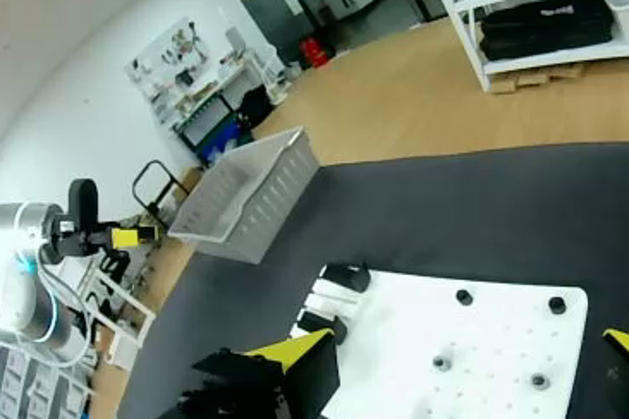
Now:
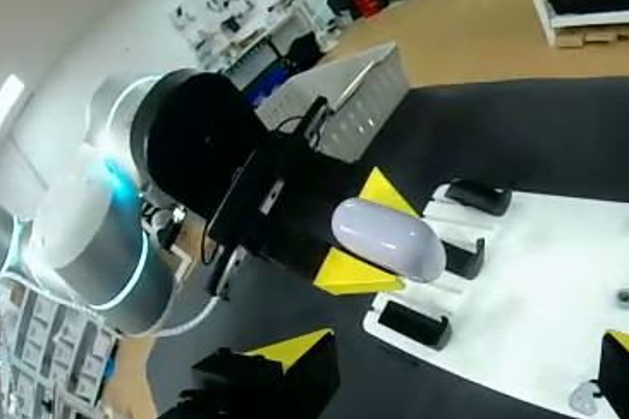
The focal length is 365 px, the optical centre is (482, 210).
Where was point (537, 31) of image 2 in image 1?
[470, 79]
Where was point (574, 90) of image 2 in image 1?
[441, 169]
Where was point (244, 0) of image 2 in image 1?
[197, 53]
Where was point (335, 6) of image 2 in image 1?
[285, 57]
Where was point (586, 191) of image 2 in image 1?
[431, 269]
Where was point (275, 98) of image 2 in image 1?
[216, 169]
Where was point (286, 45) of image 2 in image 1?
[237, 99]
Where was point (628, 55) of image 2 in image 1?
[559, 97]
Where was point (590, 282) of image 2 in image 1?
[421, 349]
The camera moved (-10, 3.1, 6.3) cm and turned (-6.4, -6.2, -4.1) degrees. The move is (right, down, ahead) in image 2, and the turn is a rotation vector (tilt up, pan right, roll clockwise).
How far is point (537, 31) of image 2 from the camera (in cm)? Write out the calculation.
In image 1: (470, 79)
Lens distortion: too large to triangulate
Depth by eye ≈ 207.5 cm
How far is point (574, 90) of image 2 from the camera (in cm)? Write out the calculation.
In image 1: (441, 169)
Lens distortion: too large to triangulate
Depth by eye ≈ 38.1 cm
